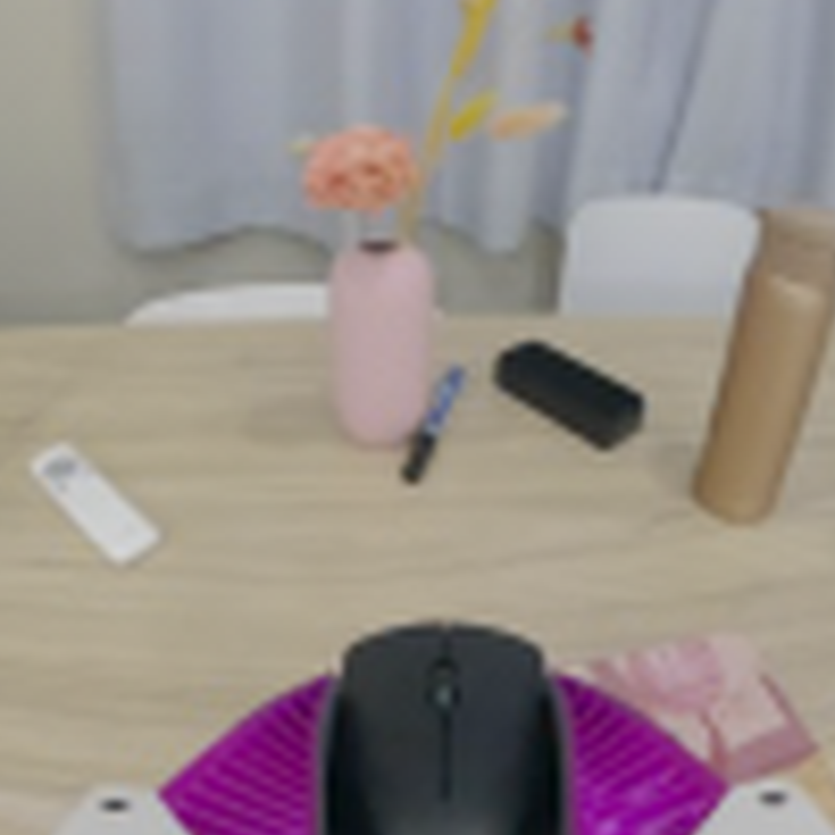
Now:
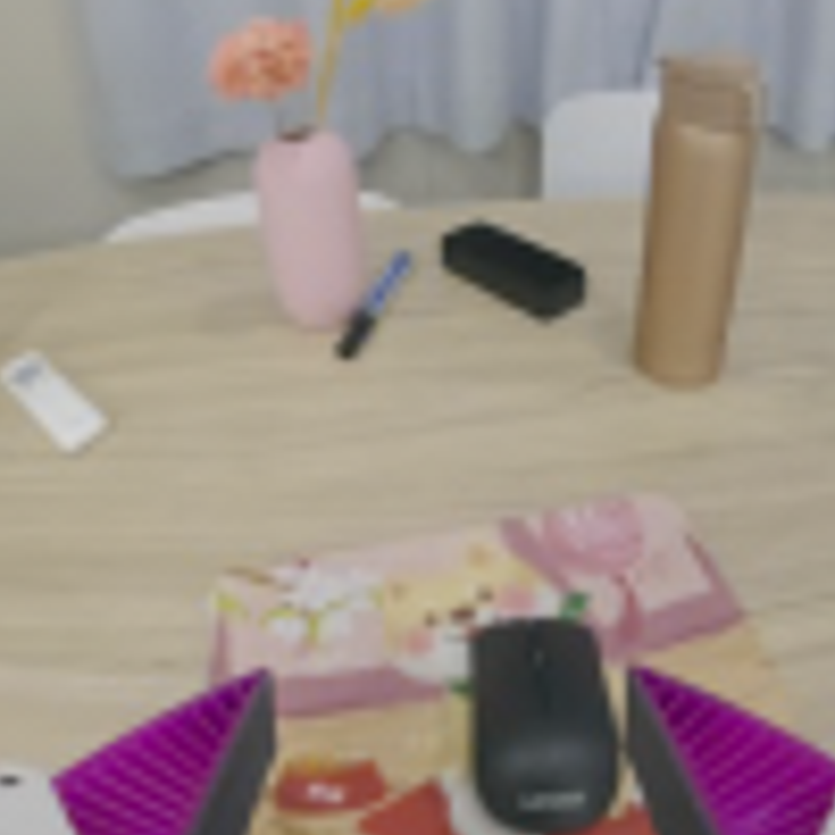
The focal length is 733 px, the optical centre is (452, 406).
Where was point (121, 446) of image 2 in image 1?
[174, 563]
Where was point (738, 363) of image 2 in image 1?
[791, 498]
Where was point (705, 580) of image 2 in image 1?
[780, 715]
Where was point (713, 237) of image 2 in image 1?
[790, 385]
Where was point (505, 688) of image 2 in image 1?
hidden
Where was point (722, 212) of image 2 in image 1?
[801, 362]
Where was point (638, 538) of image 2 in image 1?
[718, 678]
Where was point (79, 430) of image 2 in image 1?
[127, 541]
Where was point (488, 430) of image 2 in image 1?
[563, 565]
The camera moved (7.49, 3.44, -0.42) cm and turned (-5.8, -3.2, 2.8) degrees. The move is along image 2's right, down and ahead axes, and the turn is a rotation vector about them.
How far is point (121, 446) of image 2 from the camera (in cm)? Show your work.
Match in image 1: (174, 563)
Lens distortion: too large to triangulate
Depth by eye ≈ 44.7 cm
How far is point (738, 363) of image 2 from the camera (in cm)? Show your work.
Match in image 1: (791, 498)
Lens distortion: too large to triangulate
Depth by eye ≈ 49.6 cm
